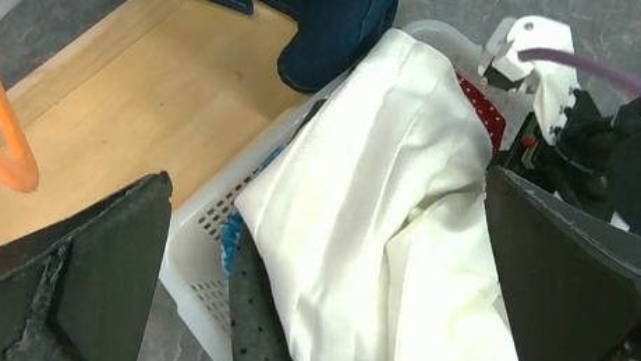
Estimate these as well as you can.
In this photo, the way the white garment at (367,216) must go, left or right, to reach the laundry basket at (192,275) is left.
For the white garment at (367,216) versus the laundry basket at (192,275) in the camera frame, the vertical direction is up.
